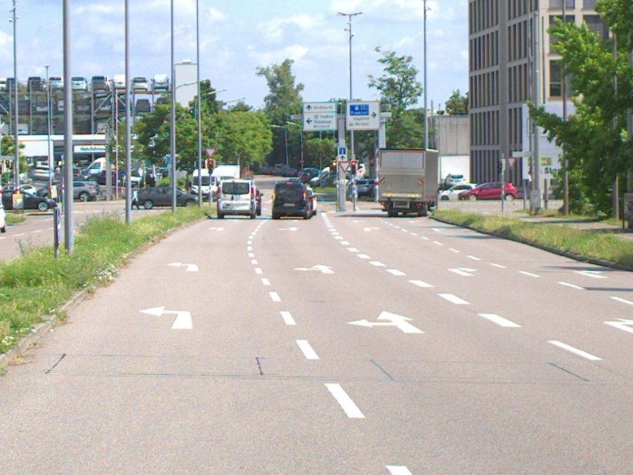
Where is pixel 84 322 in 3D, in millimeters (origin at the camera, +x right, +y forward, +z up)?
(-2802, 28087, -1018)

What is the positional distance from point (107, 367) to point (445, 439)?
6.29 metres

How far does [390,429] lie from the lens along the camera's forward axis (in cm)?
1586

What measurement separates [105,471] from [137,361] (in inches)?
353

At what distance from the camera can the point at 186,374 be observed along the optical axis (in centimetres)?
2035

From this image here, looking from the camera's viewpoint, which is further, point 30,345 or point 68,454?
point 30,345

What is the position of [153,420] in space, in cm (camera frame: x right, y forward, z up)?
(-113, 1613, -126)

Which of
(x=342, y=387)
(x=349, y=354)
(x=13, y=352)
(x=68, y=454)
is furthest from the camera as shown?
(x=349, y=354)

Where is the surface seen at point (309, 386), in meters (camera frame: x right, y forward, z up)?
(-0.05, 19.39, -1.22)

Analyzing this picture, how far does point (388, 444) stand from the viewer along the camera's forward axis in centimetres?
1487

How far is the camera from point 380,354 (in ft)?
77.8

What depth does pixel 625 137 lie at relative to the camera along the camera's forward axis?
260 feet

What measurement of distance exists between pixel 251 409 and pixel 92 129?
3107 cm

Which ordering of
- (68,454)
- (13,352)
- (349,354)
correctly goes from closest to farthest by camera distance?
1. (68,454)
2. (13,352)
3. (349,354)

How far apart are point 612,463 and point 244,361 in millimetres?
8483

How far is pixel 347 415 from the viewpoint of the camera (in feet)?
55.2

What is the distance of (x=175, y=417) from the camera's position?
1643 centimetres

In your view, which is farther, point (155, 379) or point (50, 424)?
point (155, 379)

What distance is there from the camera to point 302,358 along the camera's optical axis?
22.8m

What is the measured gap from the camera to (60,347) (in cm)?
2363

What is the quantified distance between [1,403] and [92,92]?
3108 centimetres

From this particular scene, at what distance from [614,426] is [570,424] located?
0.31 meters

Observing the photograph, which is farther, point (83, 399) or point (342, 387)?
point (342, 387)
